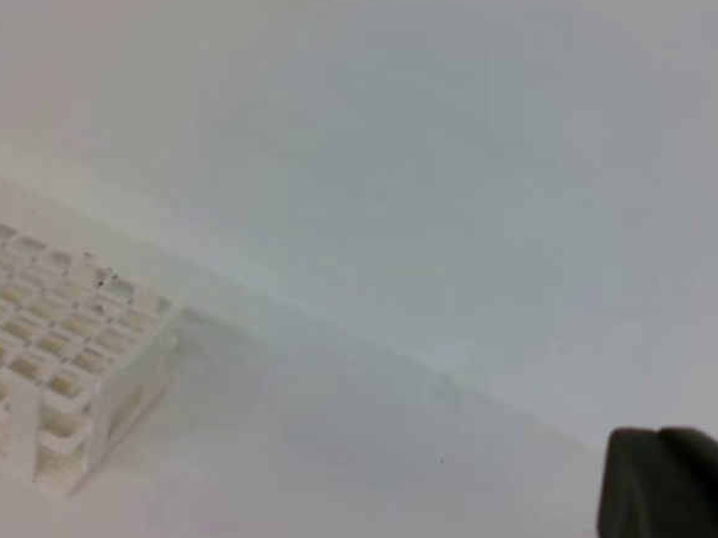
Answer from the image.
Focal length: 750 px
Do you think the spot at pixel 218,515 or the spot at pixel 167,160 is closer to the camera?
The nearer one is the spot at pixel 218,515.

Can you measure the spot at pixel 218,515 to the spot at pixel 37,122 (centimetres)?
The distance is about 27.9 centimeters.

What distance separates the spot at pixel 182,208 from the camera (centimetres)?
Maybe 47.4 centimeters.

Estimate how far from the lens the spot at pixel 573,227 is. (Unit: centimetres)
Estimated at 40.3 centimeters.

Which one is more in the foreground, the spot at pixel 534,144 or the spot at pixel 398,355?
Pretty sure it's the spot at pixel 534,144.

